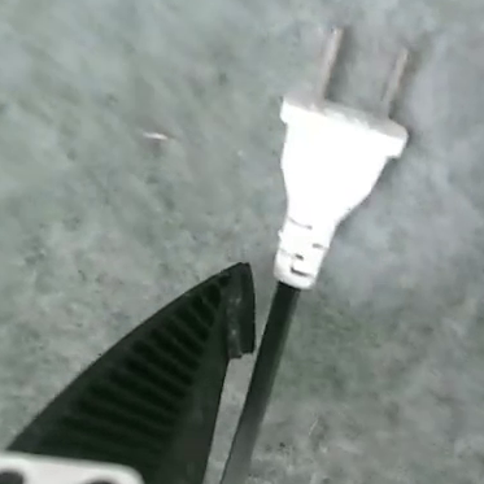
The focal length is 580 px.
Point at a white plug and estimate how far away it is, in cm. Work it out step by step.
Pixel: (338, 149)
Edge pixels: (287, 129), (372, 186)
Span in pixels = sqrt((372 - 287)^2 + (186 - 129)^2) = 102 px
Actual span: about 2.2 cm
Depth = focal length * actual span / span in pixels = 580 * 2.2 / 102 = 12.5 cm
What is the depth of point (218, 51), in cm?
11.5
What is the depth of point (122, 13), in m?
0.111
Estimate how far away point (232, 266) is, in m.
0.125
